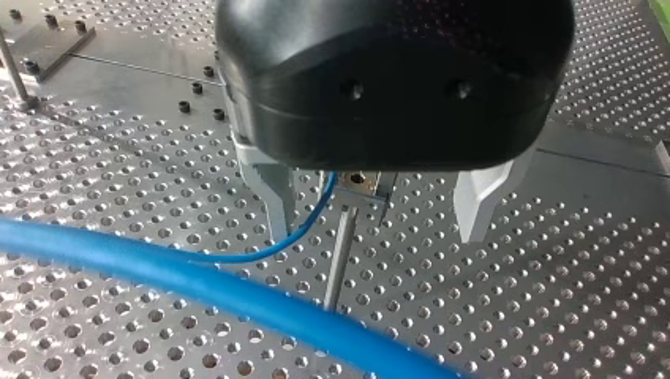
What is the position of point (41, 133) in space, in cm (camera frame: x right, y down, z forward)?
(-23.5, -5.3, 38.2)

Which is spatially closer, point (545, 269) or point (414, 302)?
point (414, 302)

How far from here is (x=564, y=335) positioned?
12.30 inches

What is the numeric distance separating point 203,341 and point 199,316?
1.6cm

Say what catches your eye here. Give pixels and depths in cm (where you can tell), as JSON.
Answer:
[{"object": "thin post", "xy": [340, 253], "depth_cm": 24.6}, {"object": "clip", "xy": [359, 183], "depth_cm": 20.9}, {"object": "thick blue hose", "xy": [198, 280]}, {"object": "blue cable", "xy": [296, 237]}]

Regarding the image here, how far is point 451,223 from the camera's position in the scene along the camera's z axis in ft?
1.211

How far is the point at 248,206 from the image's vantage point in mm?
355

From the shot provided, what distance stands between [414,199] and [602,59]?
0.375 metres

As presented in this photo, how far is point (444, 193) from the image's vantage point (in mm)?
391

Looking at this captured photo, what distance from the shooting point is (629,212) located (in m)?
0.405

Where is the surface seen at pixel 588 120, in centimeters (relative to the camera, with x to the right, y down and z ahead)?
(25.5, -8.1, 49.3)

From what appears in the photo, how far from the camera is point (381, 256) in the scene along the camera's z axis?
13.30 inches

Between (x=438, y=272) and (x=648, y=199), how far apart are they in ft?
0.732

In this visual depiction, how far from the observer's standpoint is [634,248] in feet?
1.234

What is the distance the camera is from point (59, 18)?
49.6 centimetres

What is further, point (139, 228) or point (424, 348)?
point (139, 228)

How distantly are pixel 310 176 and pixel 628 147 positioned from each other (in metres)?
0.317

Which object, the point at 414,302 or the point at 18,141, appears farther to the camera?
the point at 18,141
